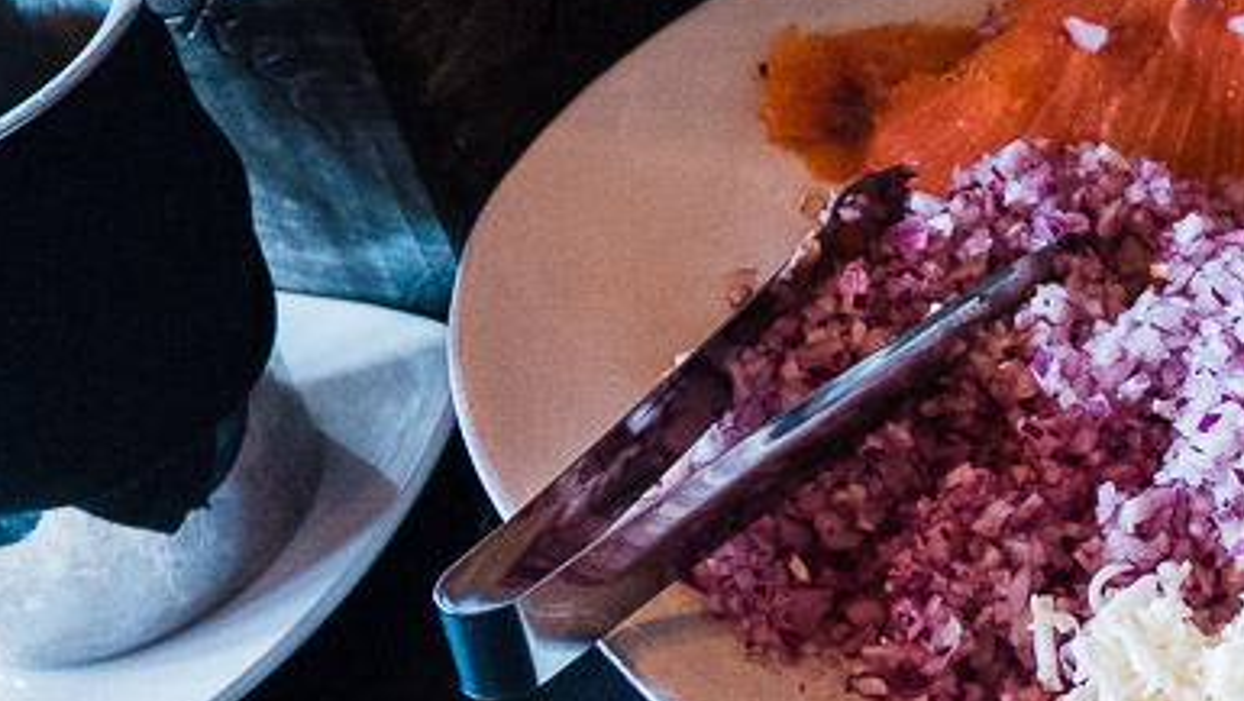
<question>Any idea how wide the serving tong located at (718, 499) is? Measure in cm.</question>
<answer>Approx. 3.1 cm.</answer>
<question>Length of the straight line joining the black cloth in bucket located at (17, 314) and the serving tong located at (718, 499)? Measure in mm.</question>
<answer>Approx. 144 mm.</answer>
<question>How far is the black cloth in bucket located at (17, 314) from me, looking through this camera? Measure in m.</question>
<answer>Approx. 0.640 m.</answer>
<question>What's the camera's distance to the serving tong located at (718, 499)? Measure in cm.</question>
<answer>Approx. 62.0 cm.</answer>
